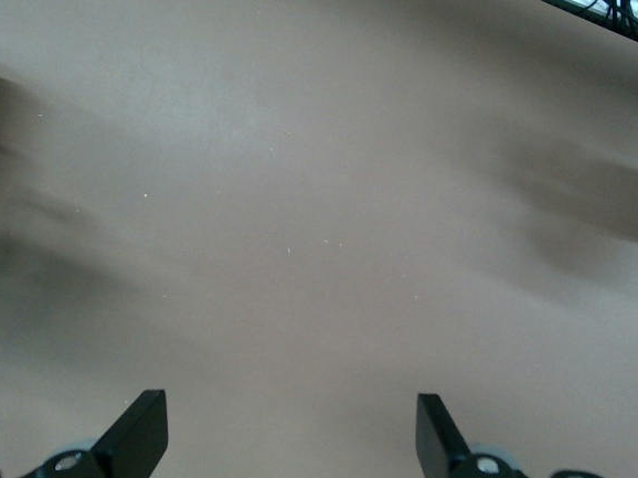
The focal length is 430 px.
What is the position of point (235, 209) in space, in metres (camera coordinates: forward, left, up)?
(0.611, 0.118, 0.042)

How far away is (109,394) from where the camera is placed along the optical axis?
63.2cm

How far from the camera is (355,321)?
61.4 centimetres

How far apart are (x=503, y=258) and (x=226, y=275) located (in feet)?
1.301

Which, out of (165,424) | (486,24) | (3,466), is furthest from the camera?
(3,466)

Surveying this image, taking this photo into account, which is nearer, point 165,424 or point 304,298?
point 165,424

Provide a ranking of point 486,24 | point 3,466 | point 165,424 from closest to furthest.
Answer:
point 165,424
point 486,24
point 3,466

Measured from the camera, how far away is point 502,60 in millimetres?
589

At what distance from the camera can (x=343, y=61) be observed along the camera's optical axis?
596 millimetres

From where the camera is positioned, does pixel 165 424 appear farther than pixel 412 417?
No

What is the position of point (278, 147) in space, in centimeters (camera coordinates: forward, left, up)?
(60.5, 5.7, 12.8)

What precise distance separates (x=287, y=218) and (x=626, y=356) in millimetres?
528

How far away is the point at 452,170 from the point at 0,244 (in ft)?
2.170

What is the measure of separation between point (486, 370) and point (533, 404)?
0.088m

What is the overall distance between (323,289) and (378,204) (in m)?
0.143

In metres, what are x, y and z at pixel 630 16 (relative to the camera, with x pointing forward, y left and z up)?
(0.577, -0.423, 0.302)

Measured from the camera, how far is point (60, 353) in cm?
63.1

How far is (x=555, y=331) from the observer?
605 millimetres

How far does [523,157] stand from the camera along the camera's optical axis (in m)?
0.594

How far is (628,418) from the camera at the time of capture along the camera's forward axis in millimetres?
607

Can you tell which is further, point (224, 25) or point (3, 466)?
point (3, 466)

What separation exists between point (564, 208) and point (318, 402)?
1.474 feet

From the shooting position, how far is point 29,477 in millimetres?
105
